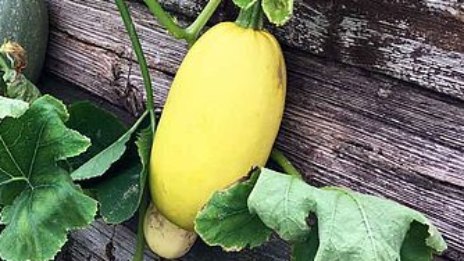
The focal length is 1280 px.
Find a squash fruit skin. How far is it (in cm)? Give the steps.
Location: (217, 120)
Edge pixels: (170, 220), (259, 31)
Span in pixels = sqrt((259 - 170)^2 + (220 - 31)^2) = 209 px
Actual span: about 21.9 cm
Depth = focal length * actual span / span in pixels = 1280 * 21.9 / 209 = 134.1 cm
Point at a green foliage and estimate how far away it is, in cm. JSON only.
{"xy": [335, 247], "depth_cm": 117.5}
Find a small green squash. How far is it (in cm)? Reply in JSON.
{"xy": [15, 22], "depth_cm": 173.2}
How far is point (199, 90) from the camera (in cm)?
133.0
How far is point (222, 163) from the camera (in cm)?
132.4
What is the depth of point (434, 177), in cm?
132.7
